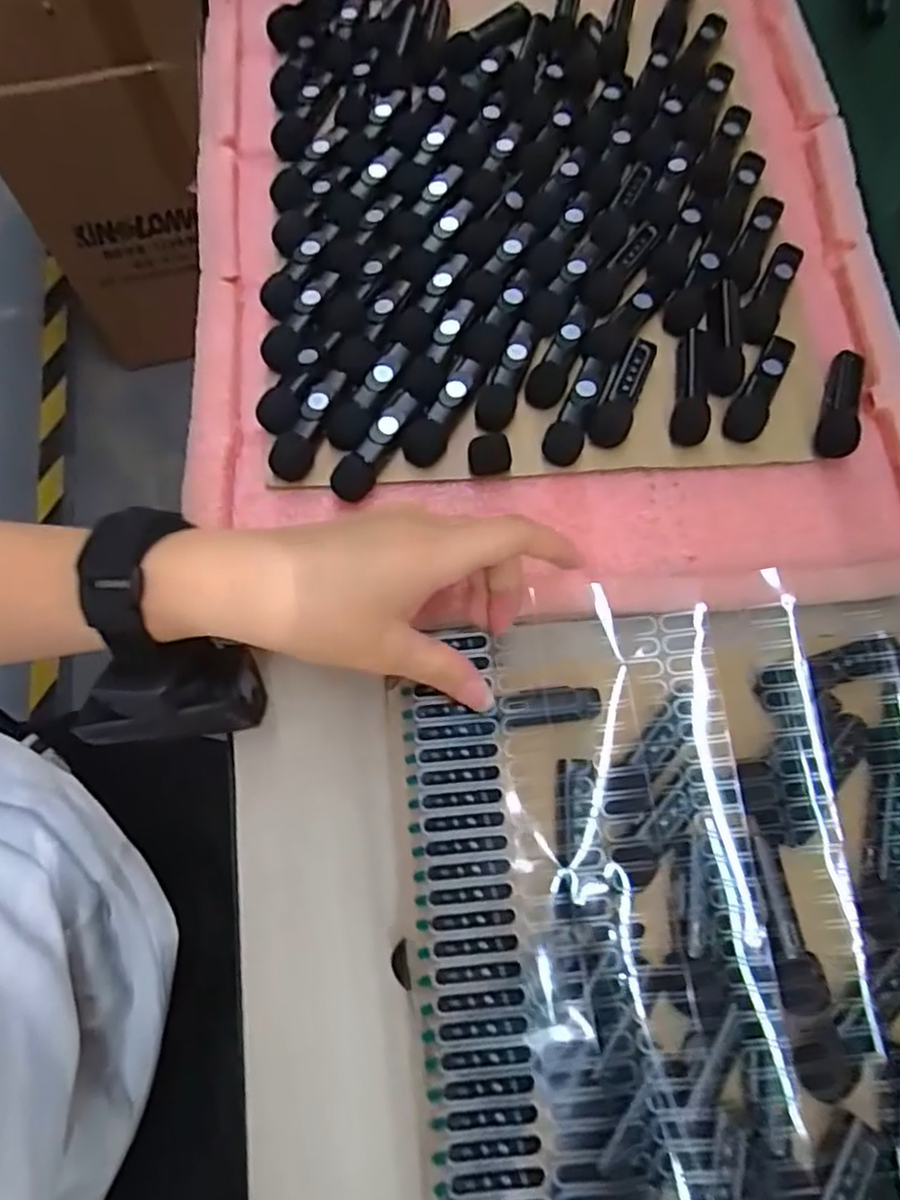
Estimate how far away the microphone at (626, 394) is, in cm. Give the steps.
Opposite edges: (650, 342), (598, 448)
Real size parallel to the image plane ~ 6.1 cm
Size in the image = sqrt((650 - 598)**2 + (448 - 342)**2) = 118 px
Focal length ~ 670 px
Depth = focal length * real size / size in the image = 670 * 6.1 / 118 = 34.6 cm
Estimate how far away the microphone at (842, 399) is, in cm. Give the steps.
Opposite edges: (855, 352), (832, 460)
Real size parallel to the image plane ~ 5.7 cm
Size in the image = sqrt((855 - 832)**2 + (460 - 352)**2) = 110 px
Depth = focal length * real size / size in the image = 670 * 5.7 / 110 = 34.7 cm
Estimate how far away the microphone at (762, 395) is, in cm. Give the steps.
Opposite edges: (786, 339), (733, 442)
Real size parallel to the image plane ~ 6.0 cm
Size in the image = sqrt((786 - 733)**2 + (442 - 339)**2) = 116 px
Depth = focal length * real size / size in the image = 670 * 6.0 / 116 = 34.7 cm
